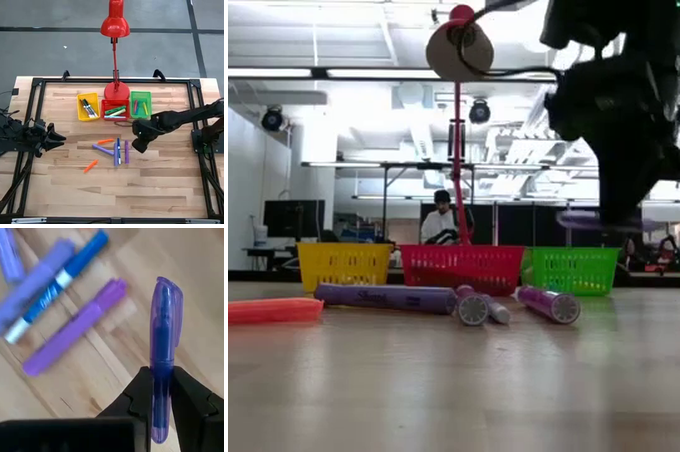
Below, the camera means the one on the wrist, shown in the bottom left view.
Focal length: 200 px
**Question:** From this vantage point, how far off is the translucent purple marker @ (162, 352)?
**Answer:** The translucent purple marker @ (162, 352) sits about 3.6in away.

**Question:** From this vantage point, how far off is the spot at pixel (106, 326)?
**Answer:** The spot at pixel (106, 326) sits about 7.4in away.

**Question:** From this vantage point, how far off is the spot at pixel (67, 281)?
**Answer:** The spot at pixel (67, 281) sits about 7.3in away.

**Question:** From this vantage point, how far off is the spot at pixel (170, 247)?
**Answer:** The spot at pixel (170, 247) sits about 6.4in away.

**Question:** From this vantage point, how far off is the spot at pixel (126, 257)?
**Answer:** The spot at pixel (126, 257) sits about 6.9in away.

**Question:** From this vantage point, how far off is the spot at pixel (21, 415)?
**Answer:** The spot at pixel (21, 415) sits about 8.9in away.

